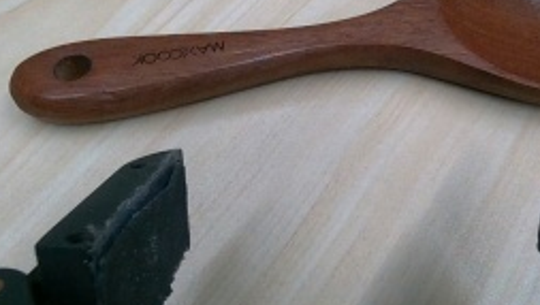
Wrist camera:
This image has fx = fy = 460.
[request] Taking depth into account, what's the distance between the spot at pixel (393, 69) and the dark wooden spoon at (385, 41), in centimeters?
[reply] 1.1cm
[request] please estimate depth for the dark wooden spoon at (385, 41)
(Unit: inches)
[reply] 5.3in
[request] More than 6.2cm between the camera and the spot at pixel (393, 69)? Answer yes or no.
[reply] yes
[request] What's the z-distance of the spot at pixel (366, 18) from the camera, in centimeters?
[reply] 13.9cm
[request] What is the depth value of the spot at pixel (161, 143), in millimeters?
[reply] 136mm
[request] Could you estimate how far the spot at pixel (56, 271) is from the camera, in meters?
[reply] 0.065m
